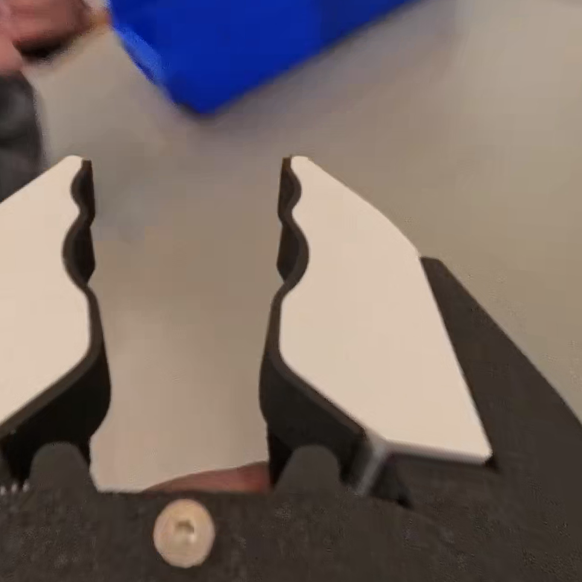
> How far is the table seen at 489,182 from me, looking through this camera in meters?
0.280 m
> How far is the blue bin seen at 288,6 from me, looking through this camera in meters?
0.364 m
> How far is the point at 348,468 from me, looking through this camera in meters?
0.075 m
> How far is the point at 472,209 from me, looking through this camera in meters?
0.272 m
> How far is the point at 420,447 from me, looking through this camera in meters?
0.071 m
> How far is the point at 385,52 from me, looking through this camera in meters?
0.385 m
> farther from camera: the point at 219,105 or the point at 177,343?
the point at 219,105
